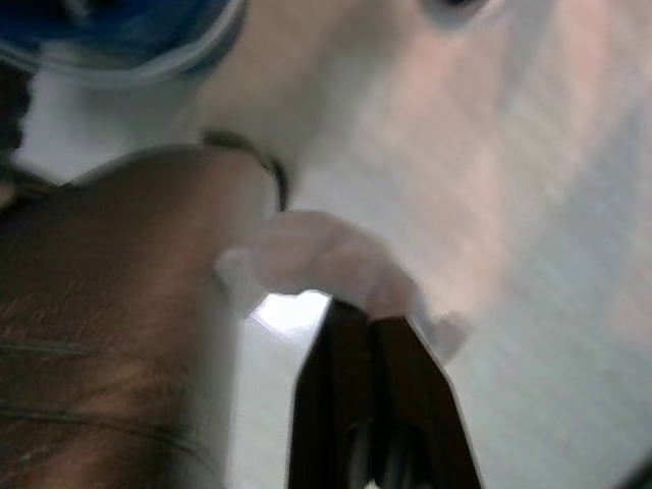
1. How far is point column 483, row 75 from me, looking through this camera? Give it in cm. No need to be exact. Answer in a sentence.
The camera's distance to point column 483, row 75 comes out to 50 cm.
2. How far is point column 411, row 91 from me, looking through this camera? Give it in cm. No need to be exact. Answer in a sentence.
The camera's distance to point column 411, row 91 comes out to 50 cm.
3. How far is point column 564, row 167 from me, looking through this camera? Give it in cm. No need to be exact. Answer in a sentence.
The camera's distance to point column 564, row 167 comes out to 54 cm.
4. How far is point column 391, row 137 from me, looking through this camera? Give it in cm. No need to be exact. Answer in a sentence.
The camera's distance to point column 391, row 137 comes out to 52 cm.
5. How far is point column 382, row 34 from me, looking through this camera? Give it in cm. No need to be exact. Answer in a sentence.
The camera's distance to point column 382, row 34 comes out to 50 cm.
